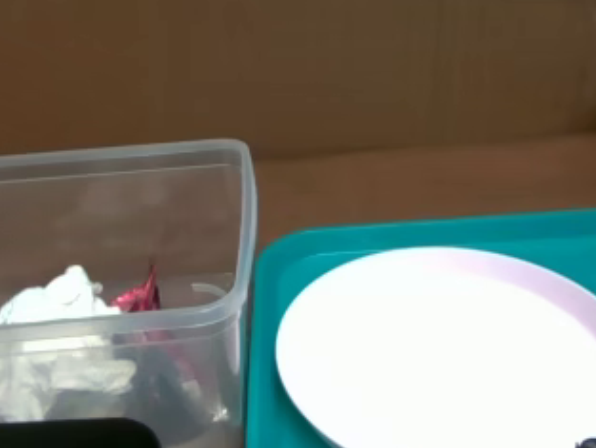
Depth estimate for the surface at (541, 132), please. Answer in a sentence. The image puts the surface at (541, 132) at a depth of 24.8 in.
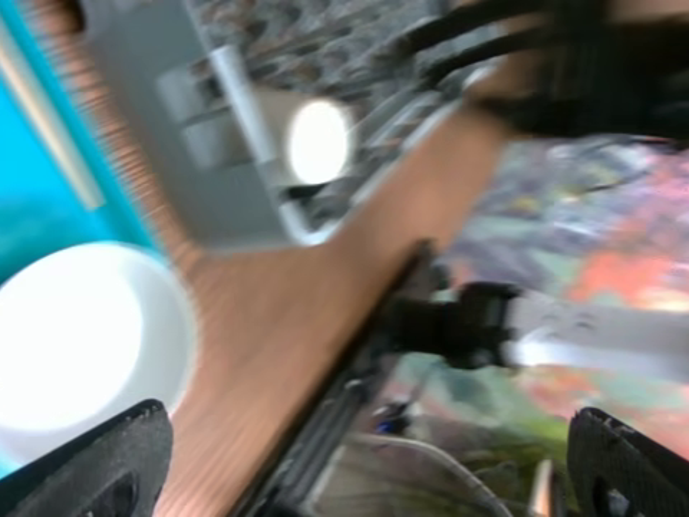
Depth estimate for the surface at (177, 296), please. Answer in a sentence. The image puts the surface at (177, 296) at a depth of 11.7 in.
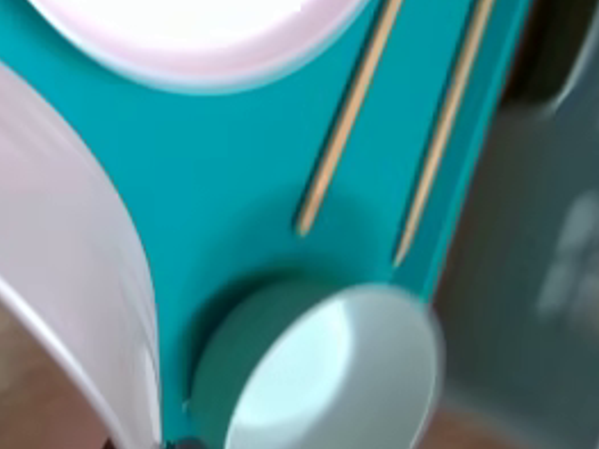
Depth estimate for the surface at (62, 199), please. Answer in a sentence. The image puts the surface at (62, 199) at a depth of 3.3 in.
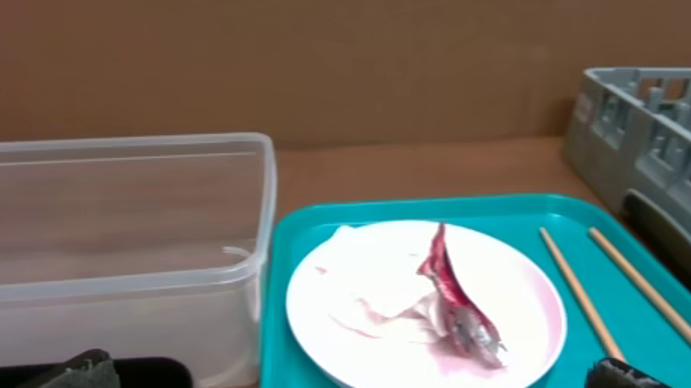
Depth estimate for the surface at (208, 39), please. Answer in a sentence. The image puts the surface at (208, 39) at a depth of 22.1 in.
